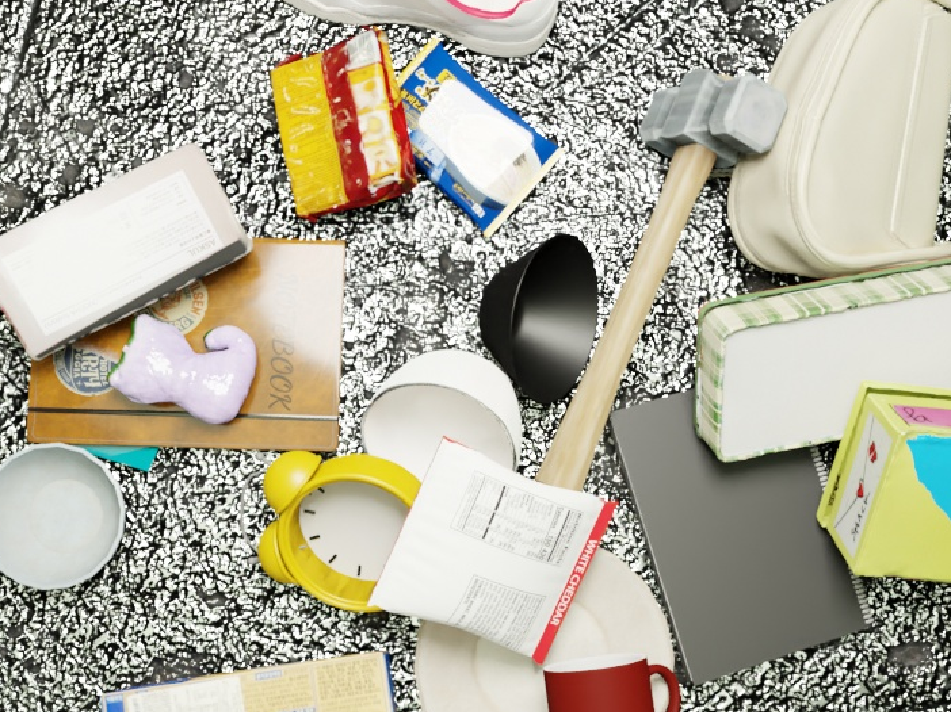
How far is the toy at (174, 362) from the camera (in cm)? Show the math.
Edge pixels: (124, 346), (252, 383)
True span across the view ≈ 9.8 cm
Span in pixels = √((252 − 124)² + (383 − 346)²) = 133 px
Focal length ≈ 1240 px
Depth = focal length × true span ÷ span in pixels = 1240 × 9.8 ÷ 133 = 91.4 cm
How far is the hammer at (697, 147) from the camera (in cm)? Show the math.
Edge pixels: (761, 80), (537, 480)
True span across the view ≈ 33.3 cm
Span in pixels = √((761 − 537)² + (480 − 80)²) = 458 px
Depth = focal length × true span ÷ span in pixels = 1240 × 33.3 ÷ 458 = 90.2 cm
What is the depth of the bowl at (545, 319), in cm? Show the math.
Edge pixels: (553, 235), (552, 404)
True span across the view ≈ 12.4 cm
Span in pixels = √((553 − 552)² + (404 − 235)²) = 169 px
Depth = focal length × true span ÷ span in pixels = 1240 × 12.4 ÷ 169 = 91.0 cm
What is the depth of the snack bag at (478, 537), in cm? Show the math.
Edge pixels: (403, 524), (576, 592)
True span across the view ≈ 13.0 cm
Span in pixels = √((576 − 403)² + (592 − 524)²) = 186 px
Depth = focal length × true span ÷ span in pixels = 1240 × 13.0 ÷ 186 = 86.7 cm
